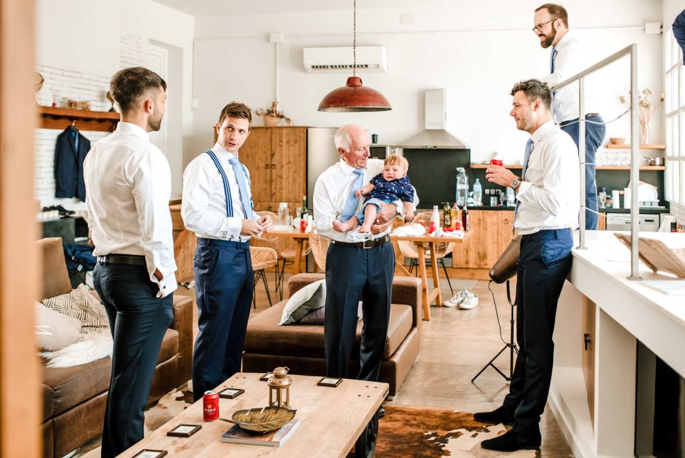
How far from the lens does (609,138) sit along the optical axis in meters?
9.09

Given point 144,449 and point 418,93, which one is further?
point 418,93

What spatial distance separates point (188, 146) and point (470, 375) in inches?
284

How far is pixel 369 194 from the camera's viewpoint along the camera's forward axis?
3666 millimetres

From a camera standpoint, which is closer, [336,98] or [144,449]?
[144,449]

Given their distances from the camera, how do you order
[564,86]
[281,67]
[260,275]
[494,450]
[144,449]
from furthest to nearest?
[281,67]
[260,275]
[564,86]
[494,450]
[144,449]

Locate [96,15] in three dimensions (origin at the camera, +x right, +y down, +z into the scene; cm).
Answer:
(-316, -274, 816)

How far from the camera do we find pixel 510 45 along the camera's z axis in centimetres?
937

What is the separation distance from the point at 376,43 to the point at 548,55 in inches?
101

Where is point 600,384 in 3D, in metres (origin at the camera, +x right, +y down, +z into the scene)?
(1.18, 0.71, 2.91)

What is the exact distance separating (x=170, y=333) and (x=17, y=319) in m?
3.60

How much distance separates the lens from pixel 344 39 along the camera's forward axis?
393 inches

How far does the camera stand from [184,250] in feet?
29.2

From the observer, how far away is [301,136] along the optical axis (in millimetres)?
9656

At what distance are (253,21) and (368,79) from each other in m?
2.16

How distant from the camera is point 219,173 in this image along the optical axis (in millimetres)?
3537

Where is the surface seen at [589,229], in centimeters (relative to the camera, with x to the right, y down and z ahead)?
(170, 0, 438)

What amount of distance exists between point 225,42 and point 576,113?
747 centimetres

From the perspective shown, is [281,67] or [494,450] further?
[281,67]

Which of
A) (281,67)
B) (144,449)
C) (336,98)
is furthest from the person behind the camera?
(281,67)

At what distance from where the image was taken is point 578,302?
13.0 ft

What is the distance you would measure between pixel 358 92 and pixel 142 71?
3.44 m

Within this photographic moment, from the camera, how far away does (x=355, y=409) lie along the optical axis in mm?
2688
